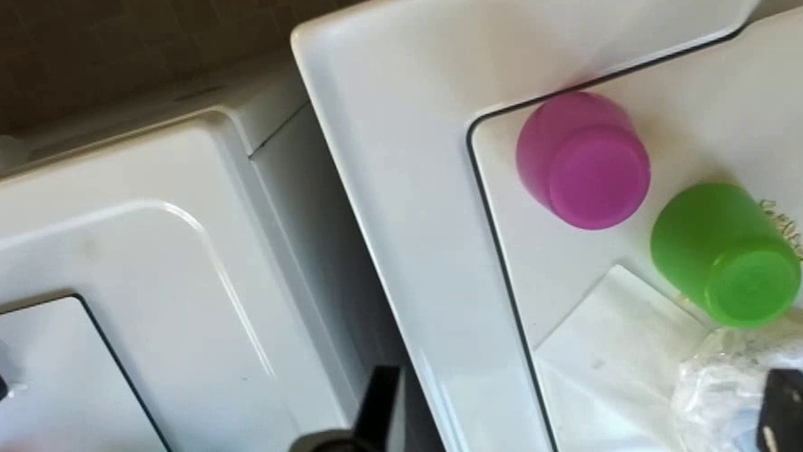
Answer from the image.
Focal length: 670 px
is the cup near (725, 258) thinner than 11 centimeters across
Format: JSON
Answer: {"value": true}
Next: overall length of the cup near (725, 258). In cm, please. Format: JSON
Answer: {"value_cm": 10.2}
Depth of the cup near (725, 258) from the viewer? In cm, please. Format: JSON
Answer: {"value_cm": 37.5}
